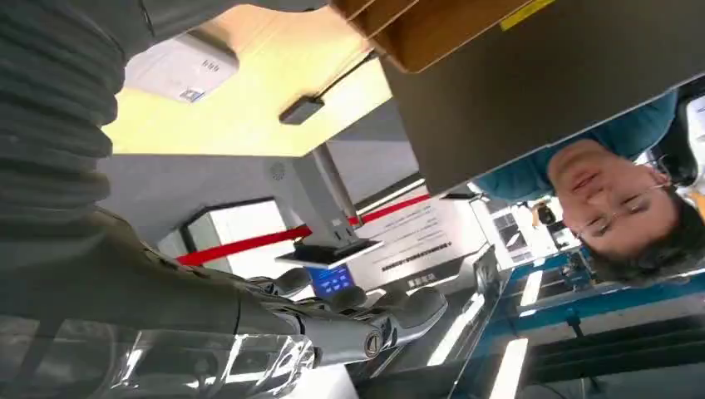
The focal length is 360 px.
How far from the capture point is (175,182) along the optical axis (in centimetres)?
271.4

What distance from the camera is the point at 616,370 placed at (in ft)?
9.285

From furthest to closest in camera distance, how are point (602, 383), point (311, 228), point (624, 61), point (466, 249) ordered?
point (466, 249), point (602, 383), point (311, 228), point (624, 61)

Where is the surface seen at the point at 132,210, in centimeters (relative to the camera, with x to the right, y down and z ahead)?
(-176.2, 6.6, 285.4)

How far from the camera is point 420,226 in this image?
688.7 centimetres

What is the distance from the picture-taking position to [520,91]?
36.5 cm

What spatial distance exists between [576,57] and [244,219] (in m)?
3.843

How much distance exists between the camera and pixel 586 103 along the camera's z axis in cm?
33.4

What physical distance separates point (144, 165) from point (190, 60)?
87.67 inches

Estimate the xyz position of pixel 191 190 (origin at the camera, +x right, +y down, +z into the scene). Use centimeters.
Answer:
(-135.3, -9.8, 300.3)

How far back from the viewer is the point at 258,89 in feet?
1.668

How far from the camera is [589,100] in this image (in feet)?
1.094

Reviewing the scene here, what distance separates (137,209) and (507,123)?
10.309ft

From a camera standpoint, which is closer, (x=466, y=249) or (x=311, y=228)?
(x=311, y=228)

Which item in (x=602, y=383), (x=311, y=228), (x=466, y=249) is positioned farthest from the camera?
(x=466, y=249)

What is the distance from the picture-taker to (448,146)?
0.398m

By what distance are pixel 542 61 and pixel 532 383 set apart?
3.439 m

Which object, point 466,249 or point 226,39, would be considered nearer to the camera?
point 226,39

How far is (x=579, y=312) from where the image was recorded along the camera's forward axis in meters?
3.526

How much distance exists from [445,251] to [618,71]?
6.667 meters

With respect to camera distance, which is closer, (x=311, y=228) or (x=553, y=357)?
(x=311, y=228)

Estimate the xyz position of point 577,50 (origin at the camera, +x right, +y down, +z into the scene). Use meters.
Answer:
(0.215, -0.146, 0.342)

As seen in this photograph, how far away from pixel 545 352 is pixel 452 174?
3.580 m
